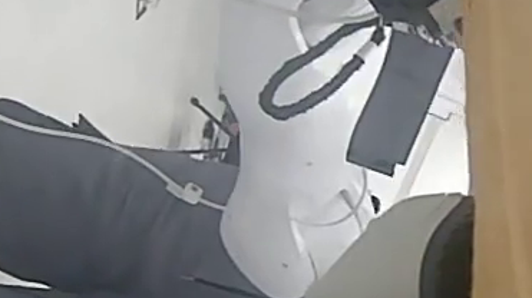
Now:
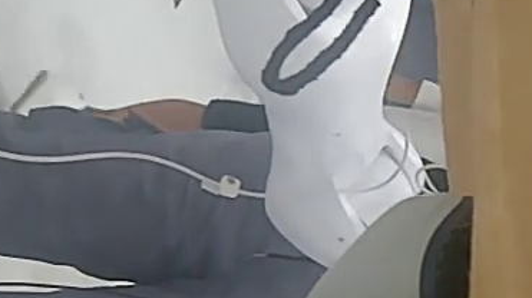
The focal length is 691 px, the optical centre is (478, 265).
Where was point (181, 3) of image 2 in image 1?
[143, 16]
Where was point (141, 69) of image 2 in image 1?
[91, 73]
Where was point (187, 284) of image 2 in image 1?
[109, 296]
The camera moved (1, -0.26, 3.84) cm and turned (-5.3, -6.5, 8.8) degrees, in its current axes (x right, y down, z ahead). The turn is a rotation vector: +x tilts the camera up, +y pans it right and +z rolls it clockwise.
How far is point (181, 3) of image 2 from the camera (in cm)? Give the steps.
In image 1: (143, 16)
Lens distortion: too large to triangulate
Depth ≈ 306.7 cm
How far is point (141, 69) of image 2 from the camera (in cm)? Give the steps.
In image 1: (91, 73)
Lens distortion: too large to triangulate
Depth ≈ 264.7 cm
